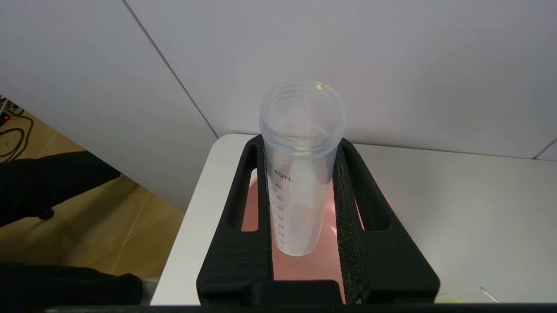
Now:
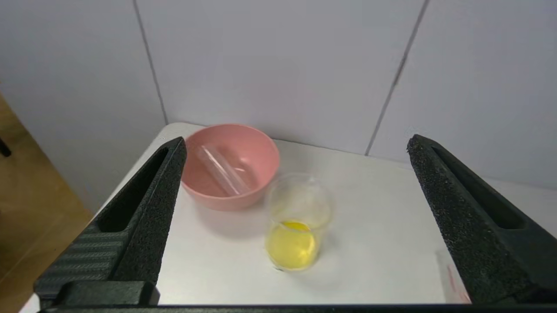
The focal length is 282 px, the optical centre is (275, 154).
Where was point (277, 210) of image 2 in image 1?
hidden
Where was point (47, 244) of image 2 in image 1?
[142, 223]
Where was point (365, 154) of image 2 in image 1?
[533, 158]
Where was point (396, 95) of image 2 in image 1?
out of view
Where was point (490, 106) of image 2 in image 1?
out of view
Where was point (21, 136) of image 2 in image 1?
hidden
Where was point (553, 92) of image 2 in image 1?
out of view
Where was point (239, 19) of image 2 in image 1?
out of view
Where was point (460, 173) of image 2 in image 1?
on the gripper
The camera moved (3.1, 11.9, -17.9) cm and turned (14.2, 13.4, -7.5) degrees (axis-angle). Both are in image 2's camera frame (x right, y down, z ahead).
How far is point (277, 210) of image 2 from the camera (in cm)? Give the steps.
Match in image 1: hidden, so can't triangulate
Estimated depth ≈ 44.0 cm
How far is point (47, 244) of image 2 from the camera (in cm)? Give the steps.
Match in image 1: (142, 223)
Lens distortion: small
With the camera's turn undone = (142, 223) rotated by (-14.2, -13.4, 7.5) degrees = (13, 295)
Disparity in y = 295 - 244 = 51 px
Pixels from centre = 295 - 154 = 141 px
Depth = (focal length · move down - pixels from centre · move ahead) / disparity = (282 · 11.9 - 141 · (-17.9)) / 51 = (3355.8 - (-2523.9)) / 51 = 5879.7 / 51 = 115.3 cm
